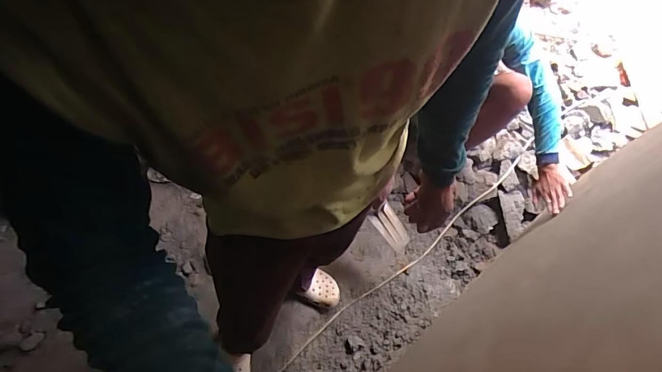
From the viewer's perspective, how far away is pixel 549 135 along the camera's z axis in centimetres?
121.3

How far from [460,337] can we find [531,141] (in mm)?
885

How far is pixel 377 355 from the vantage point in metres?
1.267

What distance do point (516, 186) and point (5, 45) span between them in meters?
1.653

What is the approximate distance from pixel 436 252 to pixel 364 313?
378 millimetres

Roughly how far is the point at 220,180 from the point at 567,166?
64.22 inches

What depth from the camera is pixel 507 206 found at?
5.062 ft

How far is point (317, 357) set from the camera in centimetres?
124.0

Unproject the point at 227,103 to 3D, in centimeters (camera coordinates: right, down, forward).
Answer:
(-7.5, -6.0, 28.0)

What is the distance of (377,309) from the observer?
1348 mm

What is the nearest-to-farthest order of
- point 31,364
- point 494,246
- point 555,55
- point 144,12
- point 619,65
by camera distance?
1. point 144,12
2. point 31,364
3. point 494,246
4. point 555,55
5. point 619,65

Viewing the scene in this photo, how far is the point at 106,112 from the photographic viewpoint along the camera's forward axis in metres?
0.238

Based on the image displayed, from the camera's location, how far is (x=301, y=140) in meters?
0.367

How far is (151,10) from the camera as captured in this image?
209 millimetres

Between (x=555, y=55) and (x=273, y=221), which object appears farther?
(x=555, y=55)

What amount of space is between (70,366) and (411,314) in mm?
1117

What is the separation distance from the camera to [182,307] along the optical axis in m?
0.321

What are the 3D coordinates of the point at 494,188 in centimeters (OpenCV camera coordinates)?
(66.7, 1.2, 156.7)

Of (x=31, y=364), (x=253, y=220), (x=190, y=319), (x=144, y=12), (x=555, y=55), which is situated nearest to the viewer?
(x=144, y=12)

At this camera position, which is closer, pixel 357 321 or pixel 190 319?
pixel 190 319

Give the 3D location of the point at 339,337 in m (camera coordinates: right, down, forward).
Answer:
(0.029, 0.507, 1.288)

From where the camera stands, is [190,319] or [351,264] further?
[351,264]

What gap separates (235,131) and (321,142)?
97 mm
